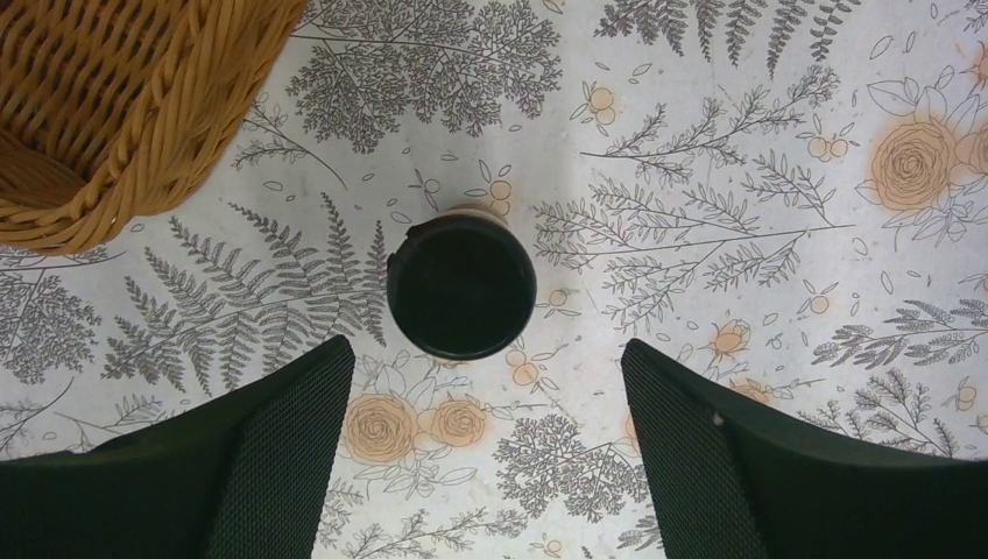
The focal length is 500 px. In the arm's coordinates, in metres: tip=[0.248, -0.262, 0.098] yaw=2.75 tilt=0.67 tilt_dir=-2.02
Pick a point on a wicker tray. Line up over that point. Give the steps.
Wicker tray: pixel (132, 75)
Spot straight below the gripper: (489, 347)
Error right in the picture ≈ -0.147 m
Error up in the picture ≈ 0.092 m
Picture right, in the arm's axes = (cos(yaw), sin(yaw)) = (cos(2.75), sin(2.75)) = (-0.924, 0.382)
Picture up, in the arm's axes = (-sin(yaw), cos(yaw)) = (-0.382, -0.924)
Move = error right * picture right + error up * picture up = -0.147 * (-0.924, 0.382) + 0.092 * (-0.382, -0.924) = (0.101, -0.141) m
Target = tip + move = (0.248, -0.262) + (0.101, -0.141) = (0.349, -0.403) m
Distance to move = sqrt(0.101^2 + (-0.141)^2) = 0.173 m
Lined up already (within 0.02 m)? 0.173 >= 0.02, so no
